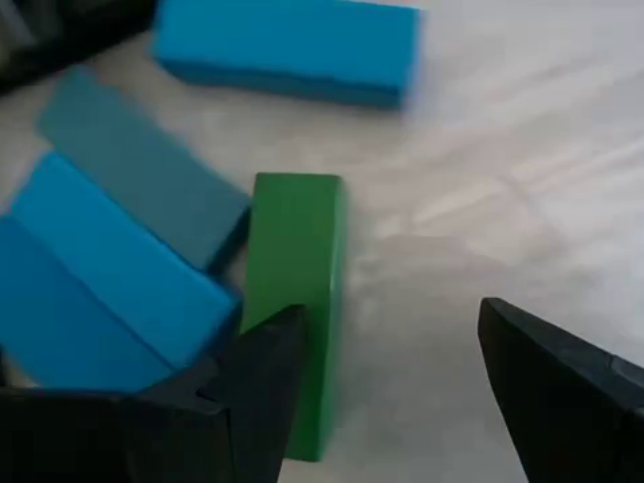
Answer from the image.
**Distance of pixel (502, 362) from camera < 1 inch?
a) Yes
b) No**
b

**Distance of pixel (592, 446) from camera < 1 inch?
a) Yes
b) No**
b

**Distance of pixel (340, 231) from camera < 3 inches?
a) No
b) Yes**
a

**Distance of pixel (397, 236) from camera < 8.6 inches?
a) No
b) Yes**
b

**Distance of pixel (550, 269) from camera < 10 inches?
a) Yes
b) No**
a

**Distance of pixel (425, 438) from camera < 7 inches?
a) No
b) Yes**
b

